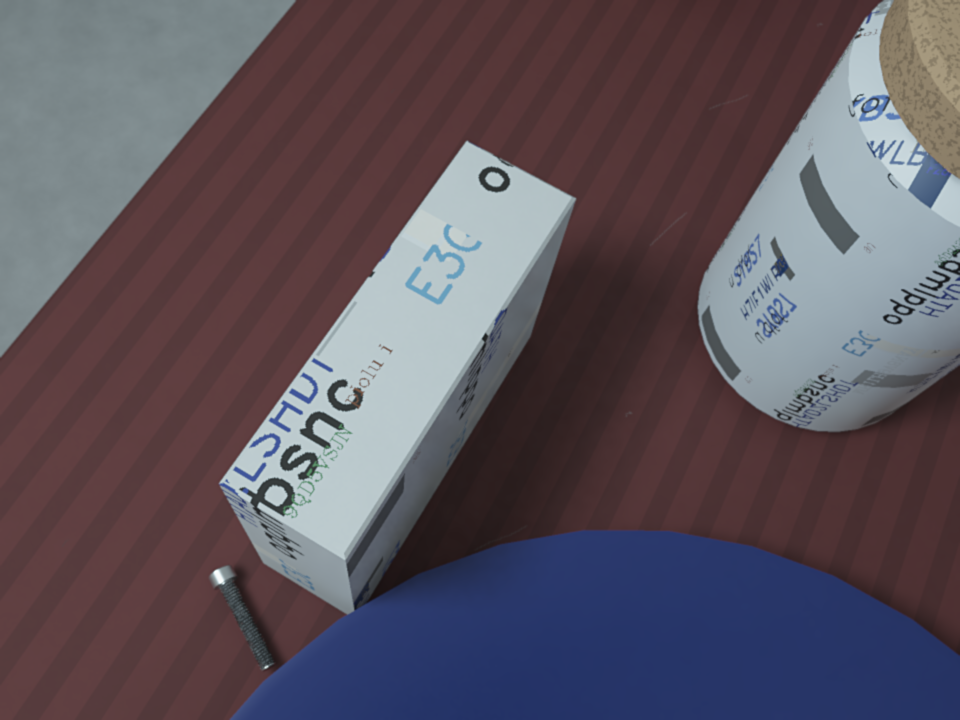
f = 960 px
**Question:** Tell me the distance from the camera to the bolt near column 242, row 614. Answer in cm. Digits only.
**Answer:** 23.2

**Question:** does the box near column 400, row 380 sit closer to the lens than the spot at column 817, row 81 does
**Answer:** Yes.

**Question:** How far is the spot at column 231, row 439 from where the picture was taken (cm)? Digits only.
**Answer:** 25.4

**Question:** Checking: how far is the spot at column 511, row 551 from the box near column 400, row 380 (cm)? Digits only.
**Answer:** 6.3

